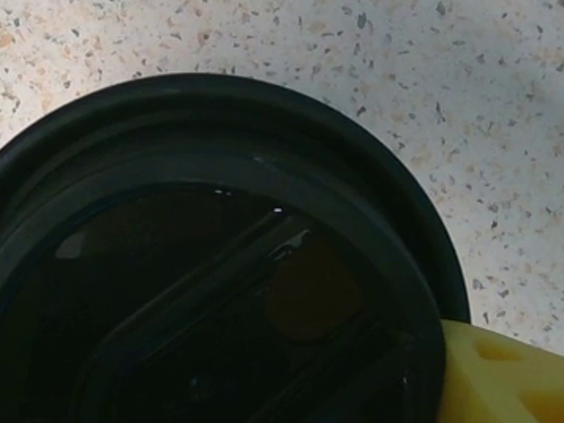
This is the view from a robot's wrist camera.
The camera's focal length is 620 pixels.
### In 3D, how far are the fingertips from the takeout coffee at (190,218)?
1.0 in

